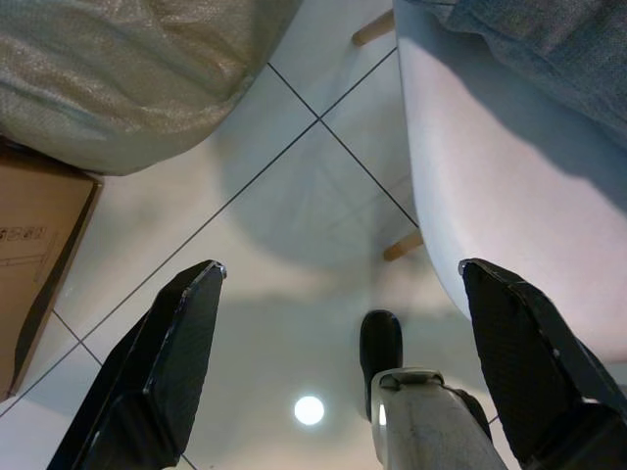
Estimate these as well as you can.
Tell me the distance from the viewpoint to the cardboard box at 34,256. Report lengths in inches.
23.8
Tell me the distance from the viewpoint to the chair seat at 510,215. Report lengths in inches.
10.7
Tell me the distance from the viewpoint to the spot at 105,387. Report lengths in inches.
2.7
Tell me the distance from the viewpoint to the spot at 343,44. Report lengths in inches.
26.5
